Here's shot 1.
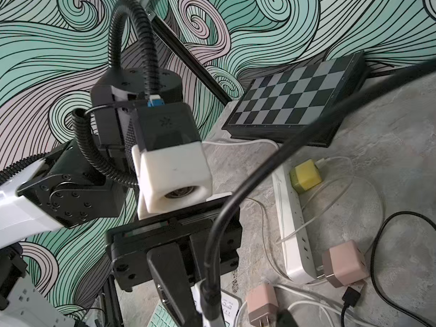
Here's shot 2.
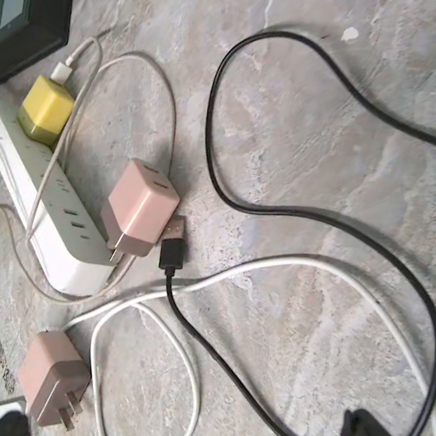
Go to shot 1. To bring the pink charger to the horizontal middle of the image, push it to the left.
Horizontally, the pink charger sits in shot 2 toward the left.
